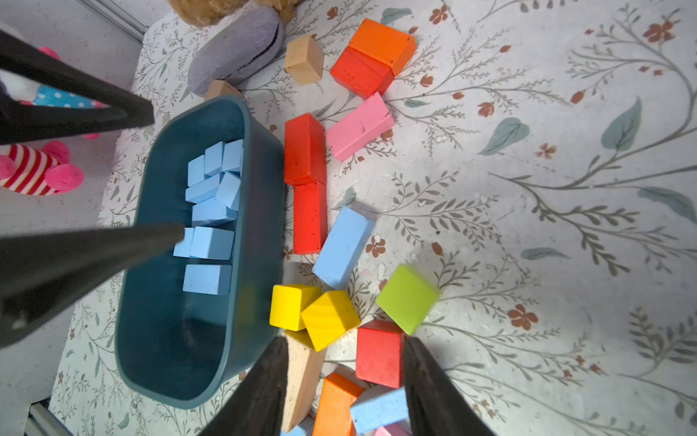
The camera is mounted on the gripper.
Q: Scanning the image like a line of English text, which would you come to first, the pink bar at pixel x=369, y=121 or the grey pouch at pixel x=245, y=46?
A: the grey pouch
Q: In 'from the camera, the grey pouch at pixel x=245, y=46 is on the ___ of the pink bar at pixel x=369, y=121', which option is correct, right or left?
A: left
